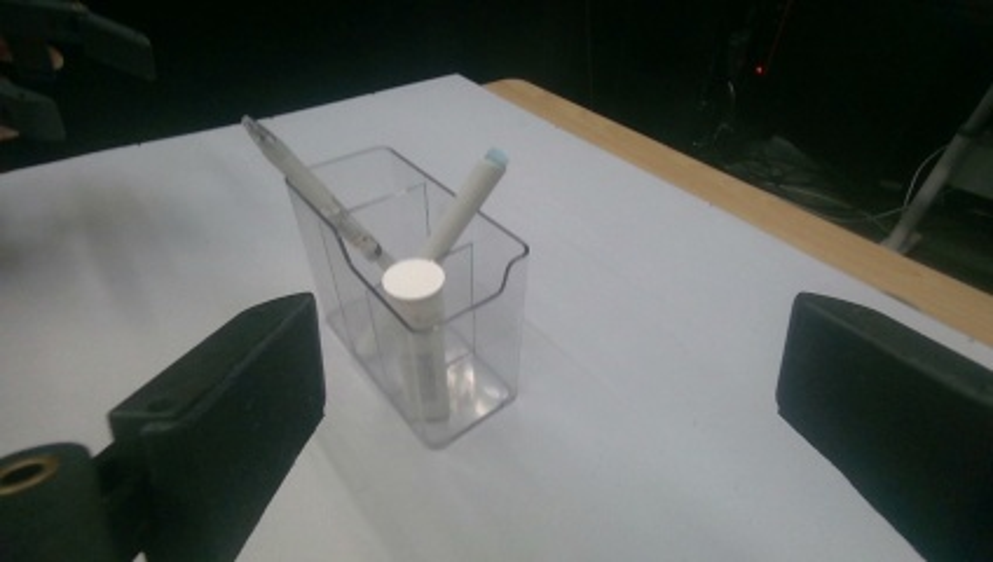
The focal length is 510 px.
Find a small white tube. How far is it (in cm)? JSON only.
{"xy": [415, 275], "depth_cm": 22.1}
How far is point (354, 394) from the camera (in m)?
0.281
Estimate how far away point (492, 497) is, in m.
0.239
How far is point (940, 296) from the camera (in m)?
0.382
